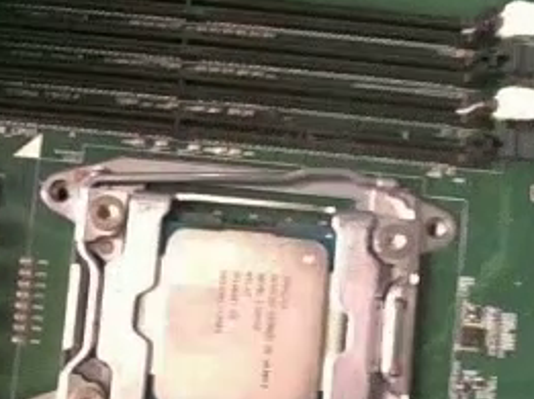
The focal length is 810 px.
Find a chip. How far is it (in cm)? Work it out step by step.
Location: (234, 314)
Edge pixels: (141, 318), (323, 328)
Apparent size = sqrt((323 - 141)^2 + (328 - 318)^2) = 182 px
Actual size ≈ 4.4 cm
Depth = focal length * actual size / apparent size = 810 * 4.4 / 182 = 19.6 cm
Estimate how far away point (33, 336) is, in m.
0.203
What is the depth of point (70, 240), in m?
0.204
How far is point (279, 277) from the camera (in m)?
0.196
